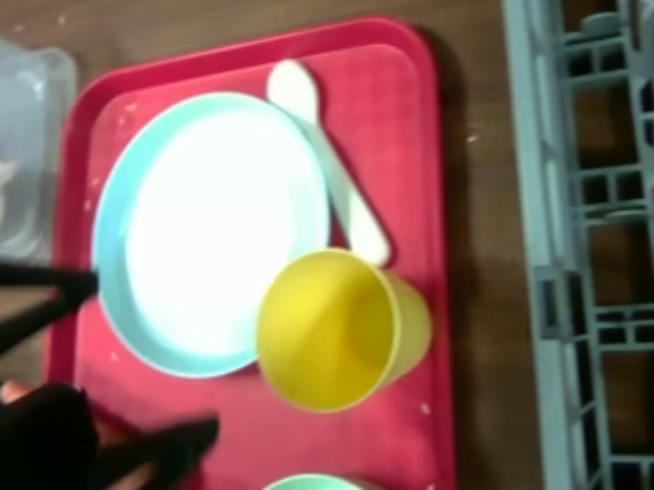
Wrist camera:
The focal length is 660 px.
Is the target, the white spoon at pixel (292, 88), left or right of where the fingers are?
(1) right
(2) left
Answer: (2)
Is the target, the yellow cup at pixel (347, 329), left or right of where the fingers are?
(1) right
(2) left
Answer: (2)
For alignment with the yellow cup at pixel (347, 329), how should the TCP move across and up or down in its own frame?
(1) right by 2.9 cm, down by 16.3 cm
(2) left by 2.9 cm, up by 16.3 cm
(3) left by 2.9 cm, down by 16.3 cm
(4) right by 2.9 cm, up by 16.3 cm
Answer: (3)
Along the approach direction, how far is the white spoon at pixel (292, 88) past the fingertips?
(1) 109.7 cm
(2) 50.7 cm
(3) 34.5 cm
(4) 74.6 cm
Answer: (3)
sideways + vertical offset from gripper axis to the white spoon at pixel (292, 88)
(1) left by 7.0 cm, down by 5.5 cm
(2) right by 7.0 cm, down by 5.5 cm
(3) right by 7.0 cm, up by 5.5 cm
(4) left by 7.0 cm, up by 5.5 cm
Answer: (1)
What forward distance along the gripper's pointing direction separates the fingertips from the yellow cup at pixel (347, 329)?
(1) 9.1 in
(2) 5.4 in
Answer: (1)
